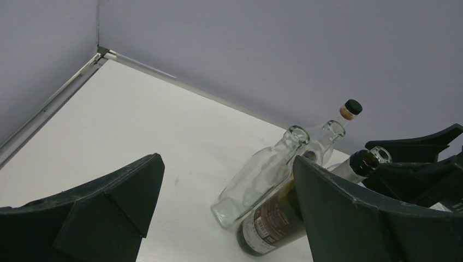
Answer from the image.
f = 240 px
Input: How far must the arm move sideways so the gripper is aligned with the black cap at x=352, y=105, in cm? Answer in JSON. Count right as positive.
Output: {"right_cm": 20.1}
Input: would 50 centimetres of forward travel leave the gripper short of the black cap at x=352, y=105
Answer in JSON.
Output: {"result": false}
